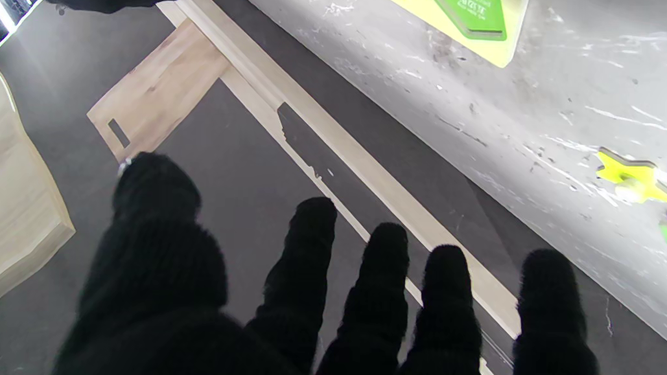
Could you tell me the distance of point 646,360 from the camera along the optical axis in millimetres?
378

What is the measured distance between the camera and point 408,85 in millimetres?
329

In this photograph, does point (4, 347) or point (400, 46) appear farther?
point (4, 347)

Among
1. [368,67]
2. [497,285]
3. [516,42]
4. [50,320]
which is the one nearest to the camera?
[516,42]

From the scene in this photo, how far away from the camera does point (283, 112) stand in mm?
549

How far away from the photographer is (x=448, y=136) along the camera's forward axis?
1.158 feet

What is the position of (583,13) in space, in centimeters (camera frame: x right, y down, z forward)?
(9.9, -6.9, 14.1)

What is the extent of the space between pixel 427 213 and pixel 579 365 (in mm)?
394

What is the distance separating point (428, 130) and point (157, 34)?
539 mm

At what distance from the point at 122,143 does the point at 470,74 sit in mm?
584

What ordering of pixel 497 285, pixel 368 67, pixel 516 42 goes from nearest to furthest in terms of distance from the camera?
pixel 516 42 → pixel 368 67 → pixel 497 285

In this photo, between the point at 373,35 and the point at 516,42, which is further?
the point at 373,35

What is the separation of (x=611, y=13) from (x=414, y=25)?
0.126 meters

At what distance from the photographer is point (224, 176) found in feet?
1.826

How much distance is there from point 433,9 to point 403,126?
0.248m

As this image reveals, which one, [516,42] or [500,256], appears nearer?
[516,42]

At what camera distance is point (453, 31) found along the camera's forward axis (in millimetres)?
211

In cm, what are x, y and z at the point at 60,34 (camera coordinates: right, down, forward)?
(-55.1, -30.9, 68.6)

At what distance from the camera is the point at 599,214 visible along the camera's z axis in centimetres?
25.5

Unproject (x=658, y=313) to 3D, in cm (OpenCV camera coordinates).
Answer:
(27.8, 10.8, 30.7)

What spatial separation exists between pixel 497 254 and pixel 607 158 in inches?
11.13

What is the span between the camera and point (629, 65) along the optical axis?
144mm

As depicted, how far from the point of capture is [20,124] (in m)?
0.650
